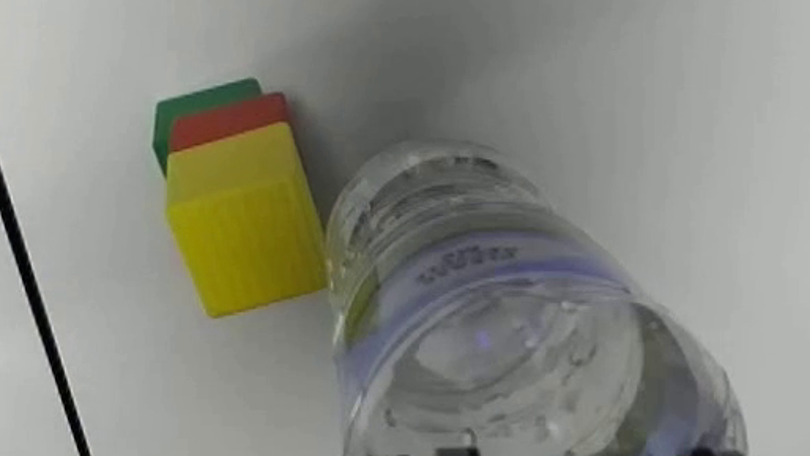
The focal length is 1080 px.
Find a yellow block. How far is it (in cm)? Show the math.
Location: (246, 224)
Edges: (221, 141), (266, 302)
Size in the image = sqrt((266 - 221)^2 + (302 - 141)^2) = 167 px
Real size: about 6.4 cm
Distance = focal length * real size / size in the image = 1080 * 6.4 / 167 = 41.4 cm
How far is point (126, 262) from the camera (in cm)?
56.3
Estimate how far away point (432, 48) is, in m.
0.514
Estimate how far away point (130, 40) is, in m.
0.495
